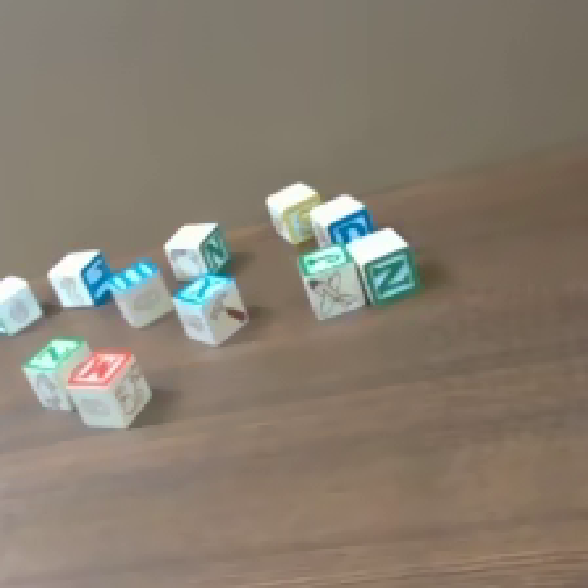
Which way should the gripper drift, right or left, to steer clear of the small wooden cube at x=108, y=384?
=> right
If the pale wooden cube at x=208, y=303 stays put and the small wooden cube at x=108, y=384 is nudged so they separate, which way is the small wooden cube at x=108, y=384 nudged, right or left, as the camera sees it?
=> left
